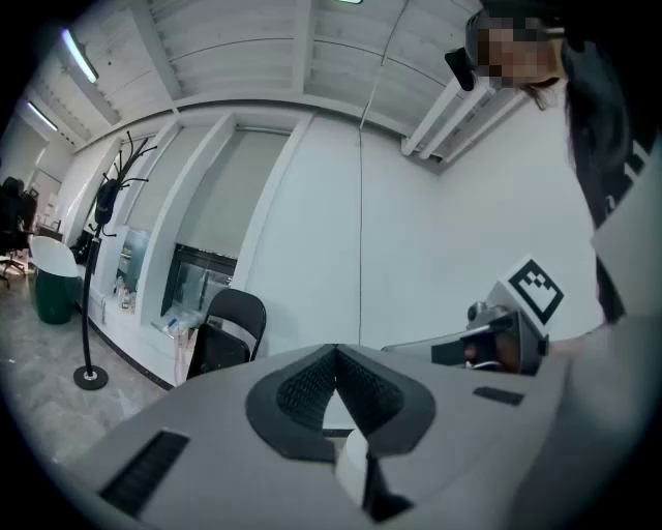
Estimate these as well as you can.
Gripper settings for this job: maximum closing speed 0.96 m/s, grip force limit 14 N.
Question: Which is at a greater distance from the camera, point (234, 169) or point (281, 327)? Reply in plain English.
Answer: Point (234, 169), by depth.

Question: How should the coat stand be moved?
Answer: Hold the pole and keep it upright.

Question: If you measured straight from point (188, 262) to the chair at (226, 332) with a ruler, what would you get? (in inches) Reply in plain English.
Answer: Close to 34.5 inches.

Question: Does point (367, 328) lie farther from the camera than the chair at (226, 332)? Write 1 for yes and 0 for no.
Answer: 1

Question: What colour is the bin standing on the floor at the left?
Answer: Dark green

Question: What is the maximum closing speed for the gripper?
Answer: The maximum closing speed is 0.96 m/s.

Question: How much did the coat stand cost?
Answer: The photo can't show what the coat stand cost.

